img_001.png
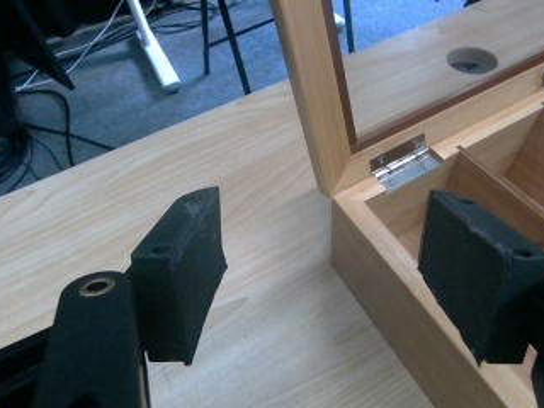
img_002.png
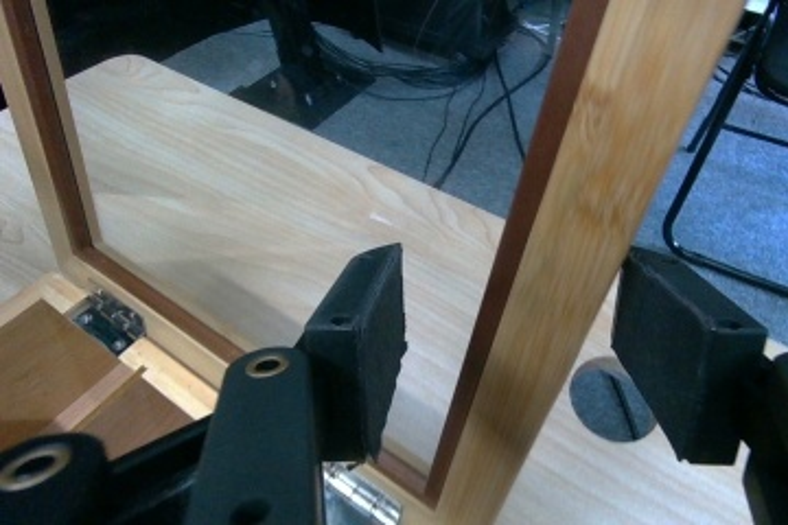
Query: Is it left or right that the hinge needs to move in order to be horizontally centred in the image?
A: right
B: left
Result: A: right
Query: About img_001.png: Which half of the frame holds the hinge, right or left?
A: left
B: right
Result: B: right
